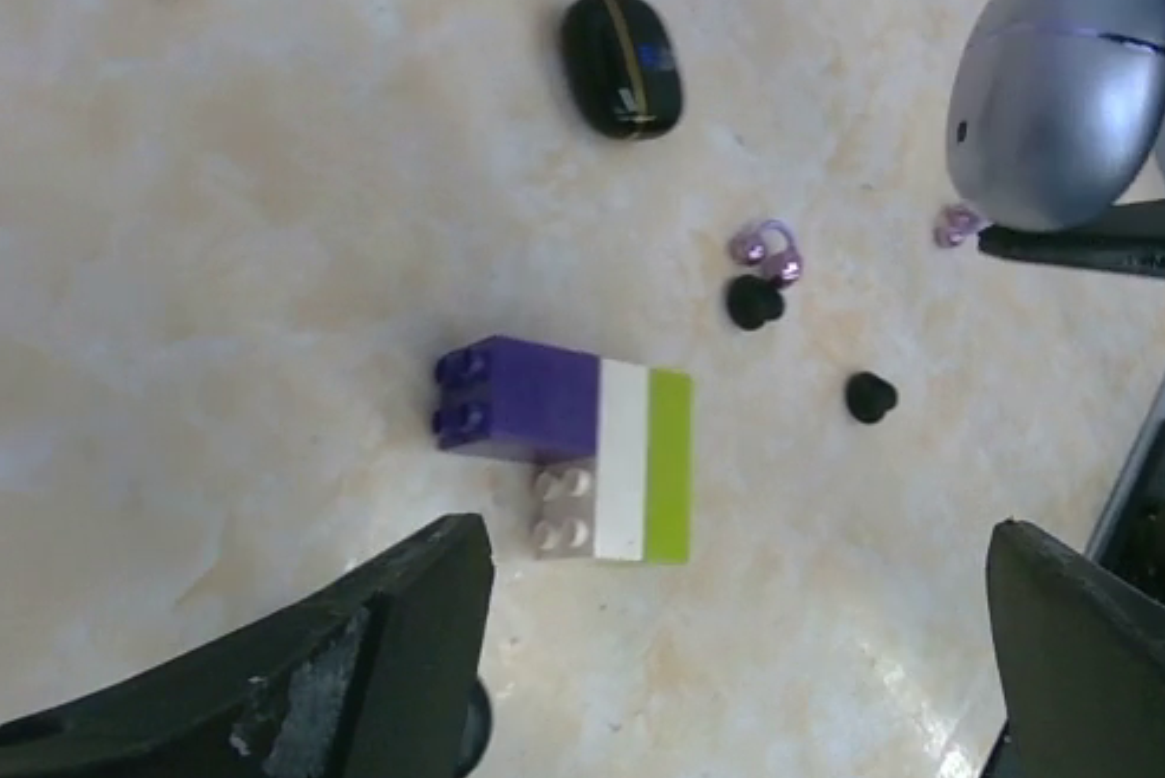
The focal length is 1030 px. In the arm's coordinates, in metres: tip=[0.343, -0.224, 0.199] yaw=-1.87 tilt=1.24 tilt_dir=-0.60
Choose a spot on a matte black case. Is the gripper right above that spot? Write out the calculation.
Matte black case: at (620, 62)
Where the gripper would land: (301, 612)
Error right in the image ≈ 0.080 m
Error up in the image ≈ 0.195 m
Image right, in the arm's axes = (cos(yaw), sin(yaw)) = (cos(-1.87), sin(-1.87)) = (-0.295, -0.956)
Image up, in the arm's axes = (-sin(yaw), cos(yaw)) = (0.956, -0.295)
Move = error right × image right + error up × image up = 0.080 × (-0.295, -0.956) + 0.195 × (0.956, -0.295) = (0.163, -0.134) m
New position = tip + move = (0.343, -0.224) + (0.163, -0.134) = (0.506, -0.358) m
Distance to move = √(0.163² + (-0.134)²) = 0.211 m
Lined up (within 0.02 m)? 0.211 ≥ 0.02, so no
